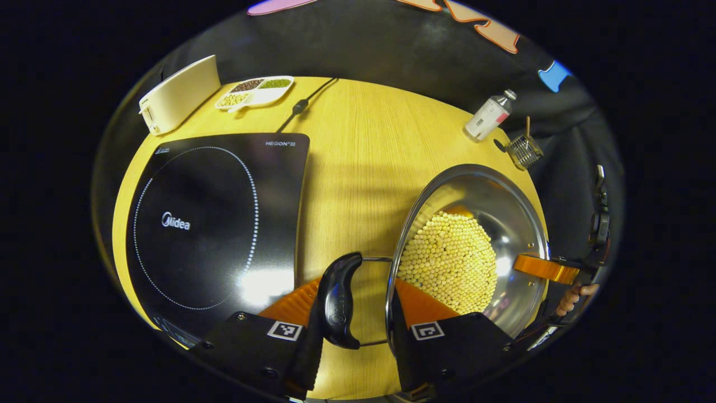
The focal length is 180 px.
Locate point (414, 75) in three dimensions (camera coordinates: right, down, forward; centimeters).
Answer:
(14.9, -38.7, 33.6)

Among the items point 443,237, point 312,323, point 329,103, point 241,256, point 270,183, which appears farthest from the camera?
point 329,103

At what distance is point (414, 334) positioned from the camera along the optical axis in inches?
2.22

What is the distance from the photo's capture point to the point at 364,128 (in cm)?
27.6

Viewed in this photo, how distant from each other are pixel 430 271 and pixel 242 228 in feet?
0.61

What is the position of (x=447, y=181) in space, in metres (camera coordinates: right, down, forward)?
(0.079, -0.023, 0.143)

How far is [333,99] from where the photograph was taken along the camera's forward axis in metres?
0.30

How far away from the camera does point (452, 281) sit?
0.532ft

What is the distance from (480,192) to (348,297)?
0.19 metres

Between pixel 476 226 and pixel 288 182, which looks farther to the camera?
pixel 476 226

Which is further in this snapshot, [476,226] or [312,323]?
[476,226]

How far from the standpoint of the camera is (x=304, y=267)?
0.17m

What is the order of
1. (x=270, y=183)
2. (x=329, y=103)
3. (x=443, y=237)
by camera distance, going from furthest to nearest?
(x=329, y=103), (x=443, y=237), (x=270, y=183)

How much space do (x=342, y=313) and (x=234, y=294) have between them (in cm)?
9.4

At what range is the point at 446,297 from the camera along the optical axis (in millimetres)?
151

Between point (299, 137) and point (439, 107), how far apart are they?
0.41 metres

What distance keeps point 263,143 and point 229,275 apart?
0.15 m

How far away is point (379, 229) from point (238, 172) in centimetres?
17.1

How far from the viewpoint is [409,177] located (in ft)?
0.82

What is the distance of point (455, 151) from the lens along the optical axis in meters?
0.31

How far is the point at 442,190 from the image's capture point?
0.16 m

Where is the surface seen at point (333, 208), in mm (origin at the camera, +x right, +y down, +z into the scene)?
(-29, 5, 204)
